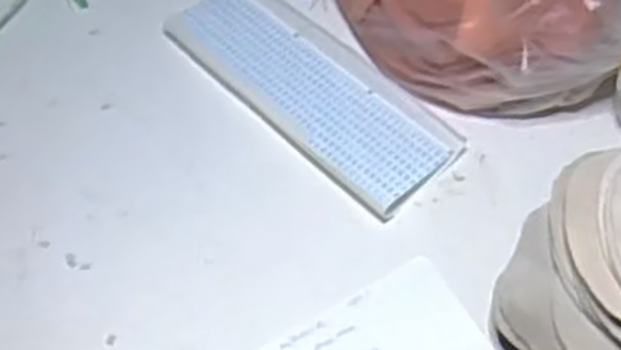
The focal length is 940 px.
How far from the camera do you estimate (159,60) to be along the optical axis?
629 millimetres

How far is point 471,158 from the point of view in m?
0.593

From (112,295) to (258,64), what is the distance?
7.06 inches

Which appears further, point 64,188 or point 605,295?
point 64,188

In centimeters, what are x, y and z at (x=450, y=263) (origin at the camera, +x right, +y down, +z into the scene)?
(8.2, 5.2, 54.6)

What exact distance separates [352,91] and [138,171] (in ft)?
0.480

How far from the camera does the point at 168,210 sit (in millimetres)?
576

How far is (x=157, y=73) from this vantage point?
62.4cm

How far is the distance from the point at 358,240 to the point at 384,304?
44mm

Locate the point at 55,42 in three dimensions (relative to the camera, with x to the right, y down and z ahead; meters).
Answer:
(-0.175, -0.091, 0.642)

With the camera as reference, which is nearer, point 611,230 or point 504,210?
point 611,230

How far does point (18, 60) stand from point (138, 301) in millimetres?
202

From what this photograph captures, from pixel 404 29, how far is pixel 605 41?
12.0 centimetres

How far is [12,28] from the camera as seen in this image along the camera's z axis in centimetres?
65.0

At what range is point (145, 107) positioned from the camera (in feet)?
2.004

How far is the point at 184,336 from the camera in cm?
53.5

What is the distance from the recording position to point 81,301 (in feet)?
1.797

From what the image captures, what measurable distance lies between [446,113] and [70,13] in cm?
27.0

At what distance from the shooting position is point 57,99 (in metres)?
0.616

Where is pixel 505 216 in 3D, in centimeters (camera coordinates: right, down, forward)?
(11.8, 2.5, 56.4)
